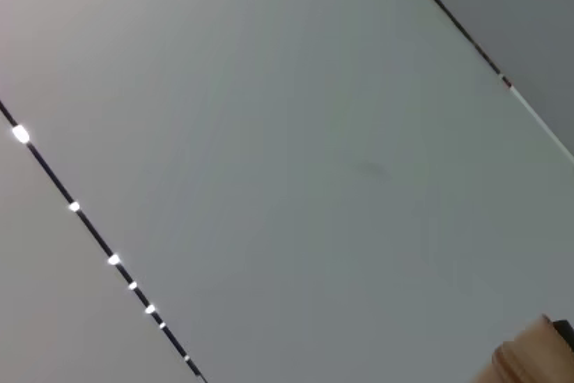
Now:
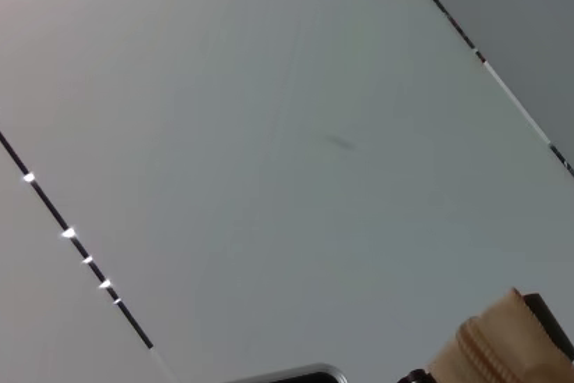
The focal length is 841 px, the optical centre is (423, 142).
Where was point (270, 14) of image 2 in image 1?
[302, 44]
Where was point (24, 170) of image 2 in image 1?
[69, 199]
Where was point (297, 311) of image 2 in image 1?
[333, 332]
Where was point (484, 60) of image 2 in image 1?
[510, 85]
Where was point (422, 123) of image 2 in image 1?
[451, 145]
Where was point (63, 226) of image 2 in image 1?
[108, 252]
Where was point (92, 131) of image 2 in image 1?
[134, 161]
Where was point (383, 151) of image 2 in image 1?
[413, 173]
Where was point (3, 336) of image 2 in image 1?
[52, 360]
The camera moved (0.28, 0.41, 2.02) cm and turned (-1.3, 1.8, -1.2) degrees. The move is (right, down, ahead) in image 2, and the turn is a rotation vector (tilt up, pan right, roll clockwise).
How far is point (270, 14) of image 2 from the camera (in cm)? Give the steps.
In image 1: (302, 44)
Lens distortion: small
Corrected for the turn = (302, 44) rotated by (1.3, -1.8, 1.2) degrees = (277, 21)
Disparity in x = 277 - 270 = 7 px, too small to triangulate
Estimated depth: about 80.4 cm
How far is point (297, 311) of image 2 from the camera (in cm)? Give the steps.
In image 1: (333, 332)
Lens distortion: small
Corrected for the turn = (333, 332) rotated by (1.3, -1.8, 1.2) degrees = (303, 311)
Disparity in x = 303 - 297 = 6 px, too small to triangulate
Estimated depth: about 74.2 cm
